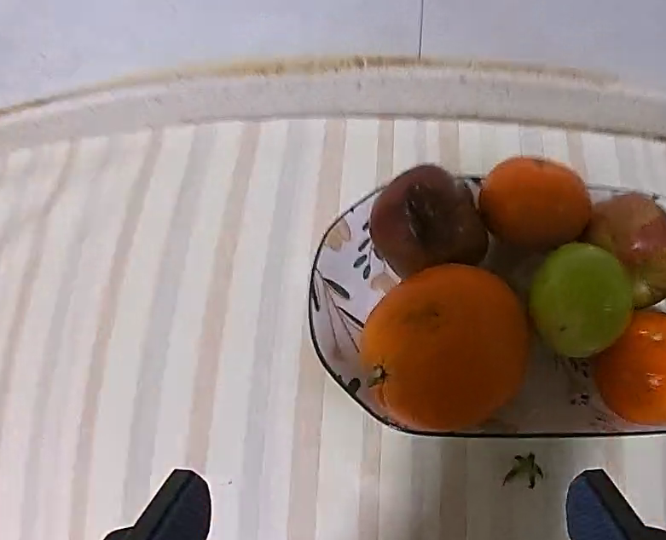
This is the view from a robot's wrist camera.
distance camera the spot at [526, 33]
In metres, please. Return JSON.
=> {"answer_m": 0.299}
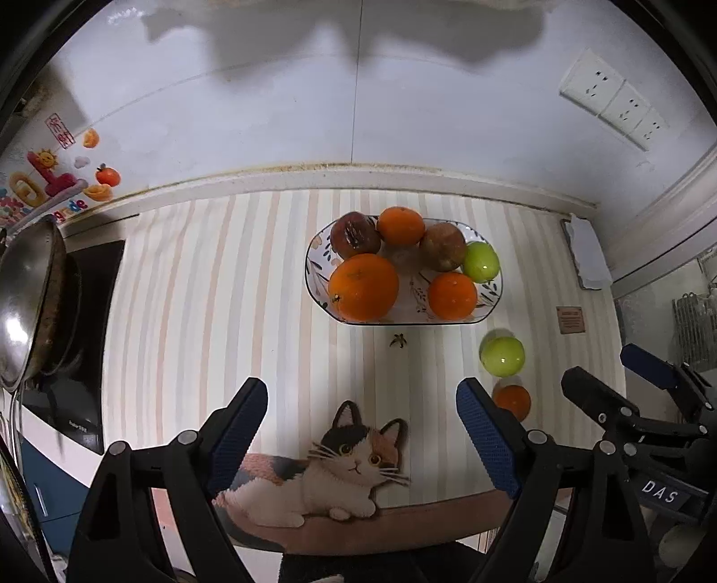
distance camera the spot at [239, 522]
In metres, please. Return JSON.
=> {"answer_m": 0.255}
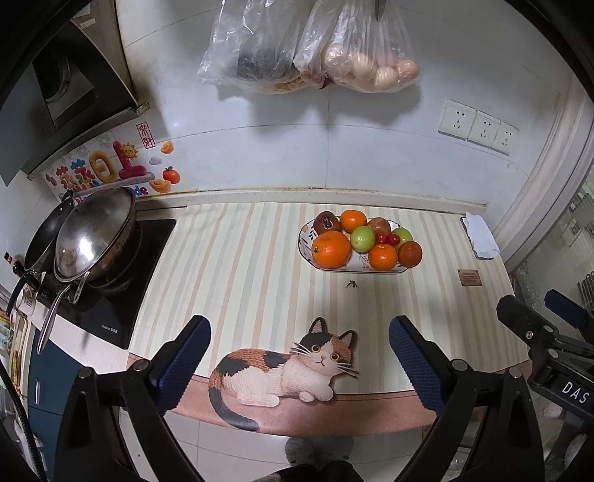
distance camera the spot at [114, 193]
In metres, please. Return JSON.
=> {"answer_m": 0.437}
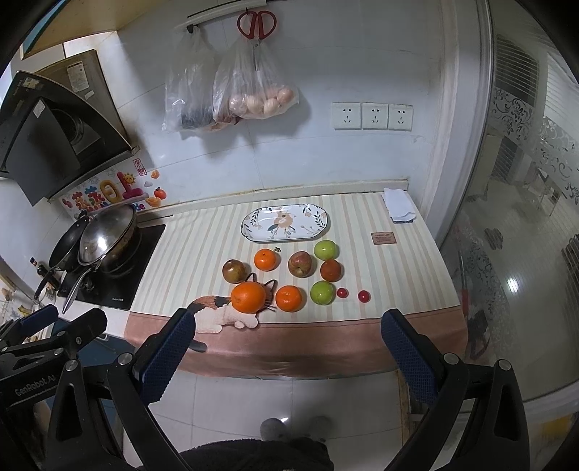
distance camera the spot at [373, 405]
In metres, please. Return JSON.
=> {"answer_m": 0.868}
